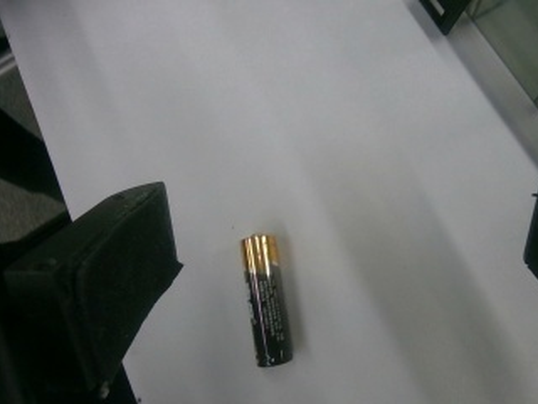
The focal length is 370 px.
* **glossy black-and-gold metal battery (x, y):** column 266, row 300
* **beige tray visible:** false
